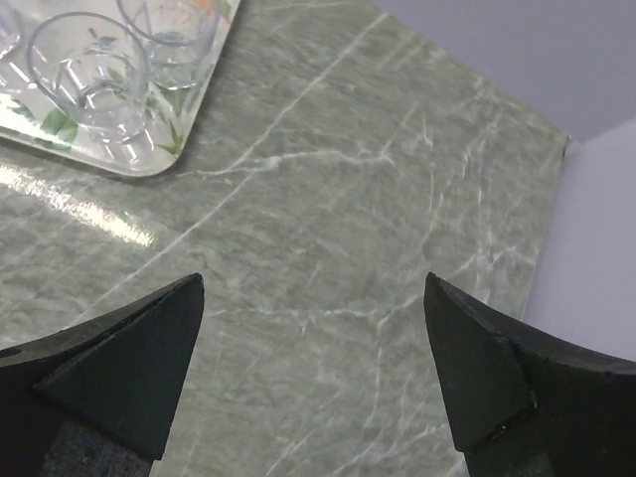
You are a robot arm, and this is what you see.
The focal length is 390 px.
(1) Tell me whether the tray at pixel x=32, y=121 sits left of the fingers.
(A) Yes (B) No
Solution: A
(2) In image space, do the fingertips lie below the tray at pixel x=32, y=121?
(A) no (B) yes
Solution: B
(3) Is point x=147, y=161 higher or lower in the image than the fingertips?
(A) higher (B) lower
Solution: A
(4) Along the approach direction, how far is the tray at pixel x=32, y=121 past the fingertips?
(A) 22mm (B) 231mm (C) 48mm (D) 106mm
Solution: B
